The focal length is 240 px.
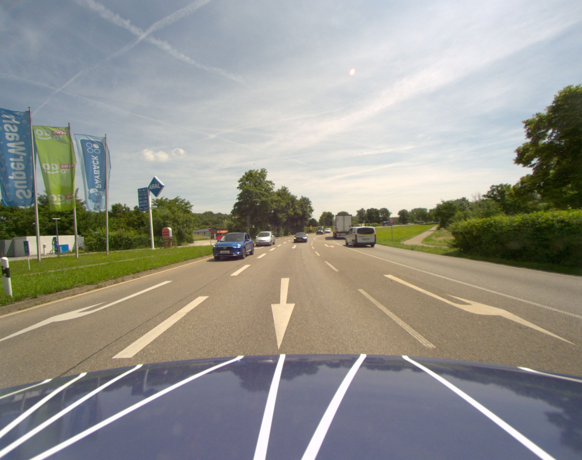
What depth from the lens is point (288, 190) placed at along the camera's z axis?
63.9m

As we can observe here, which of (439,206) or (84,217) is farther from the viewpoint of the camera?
(439,206)

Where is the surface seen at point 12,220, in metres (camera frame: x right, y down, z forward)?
(-49.57, -1.79, 40.62)

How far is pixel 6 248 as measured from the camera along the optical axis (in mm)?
27399

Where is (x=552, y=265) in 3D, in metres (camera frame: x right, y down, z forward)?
(9.60, 1.32, 9.11)

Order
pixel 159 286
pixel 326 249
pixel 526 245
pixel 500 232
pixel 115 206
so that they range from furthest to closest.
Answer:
pixel 115 206, pixel 326 249, pixel 500 232, pixel 526 245, pixel 159 286

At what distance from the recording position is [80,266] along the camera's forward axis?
43.8ft

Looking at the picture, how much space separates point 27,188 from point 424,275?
22.4 meters

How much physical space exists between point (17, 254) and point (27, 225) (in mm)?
9594

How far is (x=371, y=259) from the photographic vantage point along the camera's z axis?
513 inches

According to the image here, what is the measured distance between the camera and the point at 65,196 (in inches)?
641

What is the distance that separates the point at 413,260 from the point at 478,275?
4049mm

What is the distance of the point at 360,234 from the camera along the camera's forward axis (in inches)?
786

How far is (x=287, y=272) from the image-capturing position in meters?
9.75

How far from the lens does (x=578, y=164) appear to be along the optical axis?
543 inches

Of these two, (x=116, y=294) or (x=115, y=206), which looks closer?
(x=116, y=294)

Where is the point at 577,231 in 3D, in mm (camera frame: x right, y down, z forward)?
(9154, 42, 7980)

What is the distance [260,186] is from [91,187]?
1266 inches

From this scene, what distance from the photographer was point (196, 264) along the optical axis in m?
13.5

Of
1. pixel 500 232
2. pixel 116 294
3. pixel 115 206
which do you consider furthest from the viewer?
pixel 115 206

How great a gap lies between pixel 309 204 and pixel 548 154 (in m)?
65.5

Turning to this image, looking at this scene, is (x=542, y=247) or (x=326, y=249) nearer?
(x=542, y=247)

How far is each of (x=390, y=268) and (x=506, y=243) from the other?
538cm
